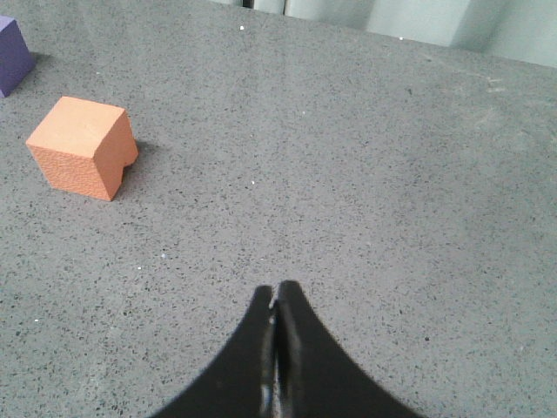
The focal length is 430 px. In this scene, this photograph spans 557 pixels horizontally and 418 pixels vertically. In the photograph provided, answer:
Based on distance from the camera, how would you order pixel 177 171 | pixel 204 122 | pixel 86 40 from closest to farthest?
pixel 177 171, pixel 204 122, pixel 86 40

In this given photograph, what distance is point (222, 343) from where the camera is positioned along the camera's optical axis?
32.2cm

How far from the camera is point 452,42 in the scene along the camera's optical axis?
0.584m

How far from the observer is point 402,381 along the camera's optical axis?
0.315 meters

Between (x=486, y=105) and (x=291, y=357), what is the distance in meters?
0.520

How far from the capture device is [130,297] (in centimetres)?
33.9

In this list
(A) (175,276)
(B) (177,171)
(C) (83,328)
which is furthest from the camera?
(B) (177,171)

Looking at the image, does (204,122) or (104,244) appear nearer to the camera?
(104,244)

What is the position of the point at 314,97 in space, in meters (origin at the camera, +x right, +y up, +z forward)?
(0.046, 0.119, 0.503)

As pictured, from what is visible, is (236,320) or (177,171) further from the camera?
(177,171)

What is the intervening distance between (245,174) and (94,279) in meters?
0.165

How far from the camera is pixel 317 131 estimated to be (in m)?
0.469

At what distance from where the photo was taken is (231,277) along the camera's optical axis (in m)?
0.355

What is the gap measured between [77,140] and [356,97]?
0.308 metres

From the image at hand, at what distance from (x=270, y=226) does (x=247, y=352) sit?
12.15 inches

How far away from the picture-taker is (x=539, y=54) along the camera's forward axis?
1.889ft

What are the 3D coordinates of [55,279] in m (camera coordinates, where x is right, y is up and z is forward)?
(-0.176, -0.064, 0.345)

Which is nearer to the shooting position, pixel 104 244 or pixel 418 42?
pixel 104 244

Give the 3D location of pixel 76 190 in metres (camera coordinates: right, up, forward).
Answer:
(-0.180, 0.008, 0.390)

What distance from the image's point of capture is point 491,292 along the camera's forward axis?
36.4 centimetres

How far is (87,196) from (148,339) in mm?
151

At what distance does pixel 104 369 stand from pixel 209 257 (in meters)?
0.113

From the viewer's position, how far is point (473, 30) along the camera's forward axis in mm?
573
